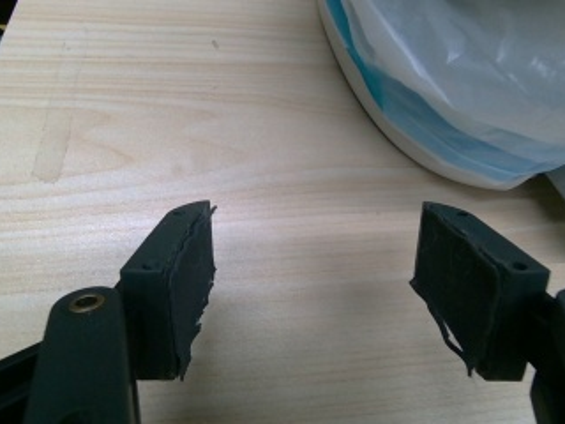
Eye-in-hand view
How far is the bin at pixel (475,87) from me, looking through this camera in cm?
9.7 centimeters
